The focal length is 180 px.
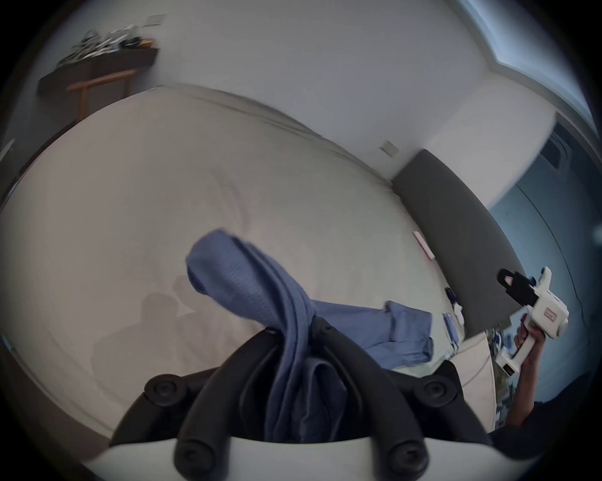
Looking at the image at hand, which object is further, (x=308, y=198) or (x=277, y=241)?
(x=308, y=198)

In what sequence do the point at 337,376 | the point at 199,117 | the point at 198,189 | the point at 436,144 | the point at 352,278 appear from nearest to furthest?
the point at 337,376 < the point at 198,189 < the point at 352,278 < the point at 199,117 < the point at 436,144

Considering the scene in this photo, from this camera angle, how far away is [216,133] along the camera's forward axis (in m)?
0.500

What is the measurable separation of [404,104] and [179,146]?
60.11 inches

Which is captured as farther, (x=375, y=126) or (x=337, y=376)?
(x=375, y=126)

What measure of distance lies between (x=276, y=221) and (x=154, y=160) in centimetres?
34.7

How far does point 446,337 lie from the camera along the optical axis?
54.2cm

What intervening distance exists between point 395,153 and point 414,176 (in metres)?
0.269

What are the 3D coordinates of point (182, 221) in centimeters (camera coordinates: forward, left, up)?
(27.5, 21.3, 3.6)

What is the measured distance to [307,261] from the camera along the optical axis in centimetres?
38.3

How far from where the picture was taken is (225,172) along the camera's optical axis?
1.343 feet

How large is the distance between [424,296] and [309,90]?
4.506ft

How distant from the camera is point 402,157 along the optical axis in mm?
1366

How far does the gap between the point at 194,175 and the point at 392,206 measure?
1.117m

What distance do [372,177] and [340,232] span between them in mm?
979

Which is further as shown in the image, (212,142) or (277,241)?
(212,142)

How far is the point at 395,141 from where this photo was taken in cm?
123.6

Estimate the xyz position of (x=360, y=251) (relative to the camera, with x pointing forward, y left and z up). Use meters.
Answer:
(0.521, -0.179, -0.032)

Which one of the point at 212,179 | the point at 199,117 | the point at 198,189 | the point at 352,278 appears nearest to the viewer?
the point at 198,189

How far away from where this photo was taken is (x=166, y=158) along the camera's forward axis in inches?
12.79

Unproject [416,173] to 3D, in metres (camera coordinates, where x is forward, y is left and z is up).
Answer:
(1.262, -0.999, 0.583)

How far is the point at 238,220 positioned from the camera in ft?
1.138

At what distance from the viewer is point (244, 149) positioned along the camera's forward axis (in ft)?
1.719
